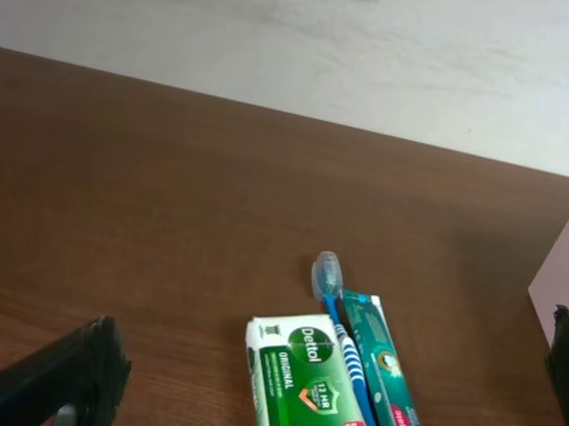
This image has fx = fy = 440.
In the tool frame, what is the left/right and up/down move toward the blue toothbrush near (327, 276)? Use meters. 0.010m to the left, then 0.137m down
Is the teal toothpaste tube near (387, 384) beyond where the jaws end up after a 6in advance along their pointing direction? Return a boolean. false
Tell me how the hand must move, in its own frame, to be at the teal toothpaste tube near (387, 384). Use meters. 0.028m to the right, then 0.152m down, then 0.113m forward
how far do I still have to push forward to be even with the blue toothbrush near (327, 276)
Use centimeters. about 19.5cm
